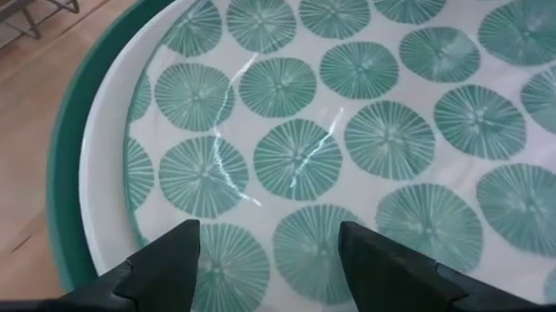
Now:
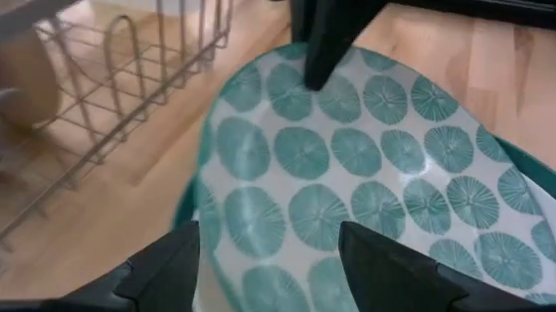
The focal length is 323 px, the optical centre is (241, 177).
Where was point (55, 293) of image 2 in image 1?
[0, 143]
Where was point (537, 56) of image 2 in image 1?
out of view
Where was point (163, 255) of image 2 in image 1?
on the gripper
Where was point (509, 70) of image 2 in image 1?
out of view
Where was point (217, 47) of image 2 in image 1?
out of view
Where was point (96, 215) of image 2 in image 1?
[64, 56]
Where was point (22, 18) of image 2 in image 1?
out of view
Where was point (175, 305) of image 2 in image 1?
on the gripper
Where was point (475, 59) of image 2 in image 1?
out of view
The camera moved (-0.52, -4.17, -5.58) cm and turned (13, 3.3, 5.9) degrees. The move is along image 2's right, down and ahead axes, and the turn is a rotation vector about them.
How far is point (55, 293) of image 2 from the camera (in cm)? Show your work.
Same point in image 1: (0, 143)
Lens distortion: small
With the camera's turn undone = (0, 143) rotated by (-13, -3.3, -5.9) degrees = (-32, 244)
Parallax in x = -32 − 55 = -87 px
Pixels from centre = -32 − 241 = -273 px
Depth = (focal length × move right − pixels from centre × move ahead) / parallax = (323 × (-0.52) − (-273) × (-5.58)) / (-87) = (-167.96 − 1523.34) / (-87) = -1691.3 / (-87) = 19.4 cm
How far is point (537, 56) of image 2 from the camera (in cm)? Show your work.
Same point in image 1: out of view, so can't triangulate
Estimated depth ≈ 35.8 cm
